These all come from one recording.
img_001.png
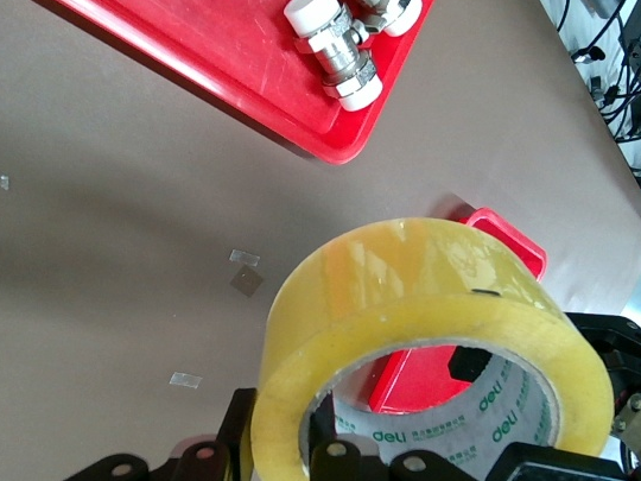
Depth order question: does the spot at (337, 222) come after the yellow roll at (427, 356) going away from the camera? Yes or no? No
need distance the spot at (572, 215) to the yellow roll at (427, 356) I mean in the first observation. 39.1 centimeters
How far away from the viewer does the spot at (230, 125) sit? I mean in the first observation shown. 38.7 centimeters
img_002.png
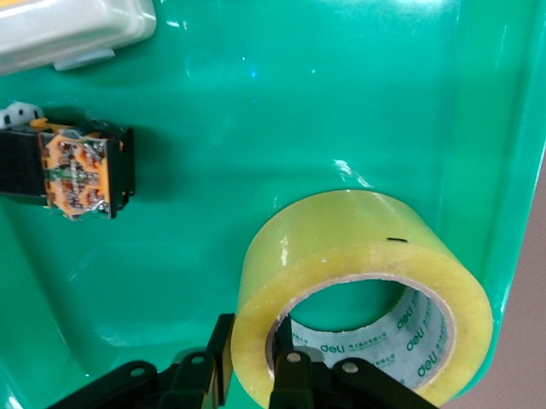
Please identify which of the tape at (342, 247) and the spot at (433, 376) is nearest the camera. The tape at (342, 247)
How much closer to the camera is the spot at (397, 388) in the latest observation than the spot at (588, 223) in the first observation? 76.9 centimeters
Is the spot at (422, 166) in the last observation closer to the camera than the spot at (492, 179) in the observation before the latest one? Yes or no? Yes
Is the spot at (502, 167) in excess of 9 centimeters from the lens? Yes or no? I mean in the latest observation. Yes
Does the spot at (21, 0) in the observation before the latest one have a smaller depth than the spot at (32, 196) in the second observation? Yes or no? No
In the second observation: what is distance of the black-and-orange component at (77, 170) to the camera 12.2 centimeters
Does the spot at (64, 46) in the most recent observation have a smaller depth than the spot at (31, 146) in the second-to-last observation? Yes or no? Yes
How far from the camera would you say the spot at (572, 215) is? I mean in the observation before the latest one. 81.6 centimeters
